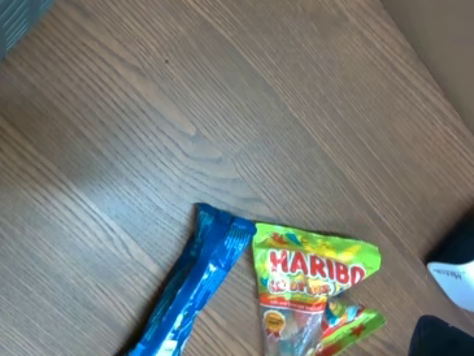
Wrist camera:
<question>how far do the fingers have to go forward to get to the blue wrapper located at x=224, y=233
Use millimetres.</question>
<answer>278 mm forward.</answer>
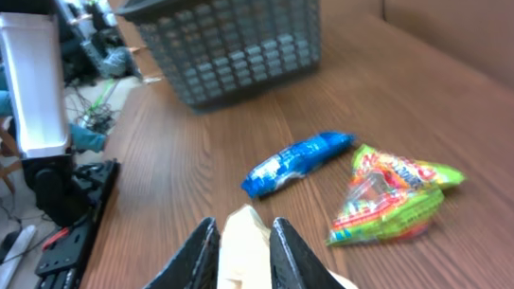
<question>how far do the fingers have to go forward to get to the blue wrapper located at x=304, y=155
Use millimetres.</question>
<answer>337 mm forward.</answer>
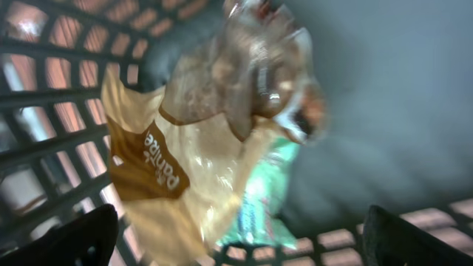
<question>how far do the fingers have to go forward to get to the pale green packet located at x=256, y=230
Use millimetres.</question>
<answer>85 mm forward.</answer>
